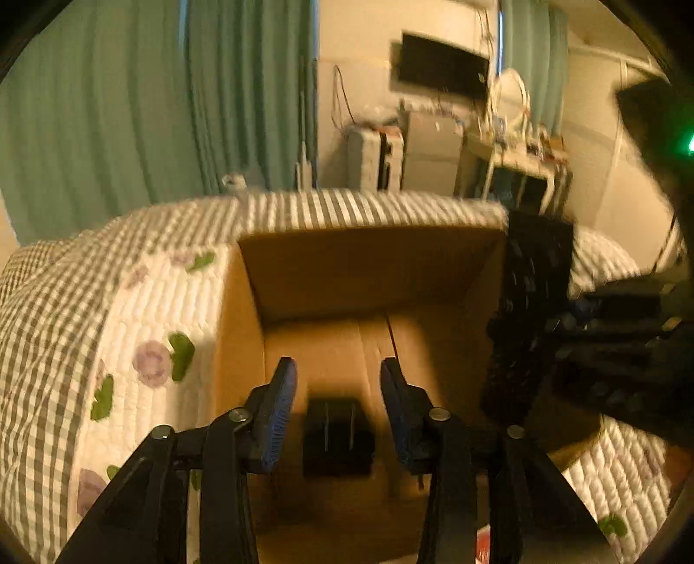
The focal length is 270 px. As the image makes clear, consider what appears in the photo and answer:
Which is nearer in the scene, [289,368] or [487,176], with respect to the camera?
[289,368]

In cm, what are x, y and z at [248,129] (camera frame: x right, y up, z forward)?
(-65.2, 123.8, 162.0)

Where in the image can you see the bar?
(527, 313)

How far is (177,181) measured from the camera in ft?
4.489

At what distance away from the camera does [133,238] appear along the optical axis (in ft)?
1.025

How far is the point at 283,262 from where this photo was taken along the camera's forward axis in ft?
0.606

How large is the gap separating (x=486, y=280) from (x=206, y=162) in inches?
82.77

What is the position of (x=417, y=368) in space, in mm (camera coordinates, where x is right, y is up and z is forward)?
(74, -65, 231)

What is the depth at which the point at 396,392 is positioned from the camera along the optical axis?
90mm

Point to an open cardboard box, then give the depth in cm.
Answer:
(369, 269), 20.6 cm

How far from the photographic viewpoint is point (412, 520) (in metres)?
0.146

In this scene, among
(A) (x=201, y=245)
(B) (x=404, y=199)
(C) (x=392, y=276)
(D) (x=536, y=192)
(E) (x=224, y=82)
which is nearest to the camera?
(C) (x=392, y=276)

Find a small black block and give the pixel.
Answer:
(338,438)

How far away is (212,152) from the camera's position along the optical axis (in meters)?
1.657

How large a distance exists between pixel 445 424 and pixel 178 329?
0.251m

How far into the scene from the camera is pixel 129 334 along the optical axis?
20.8 cm

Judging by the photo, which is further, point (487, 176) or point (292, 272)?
point (487, 176)

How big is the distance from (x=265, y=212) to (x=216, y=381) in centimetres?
32.7

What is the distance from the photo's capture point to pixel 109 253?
0.284 meters

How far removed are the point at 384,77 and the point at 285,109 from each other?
29.91 inches
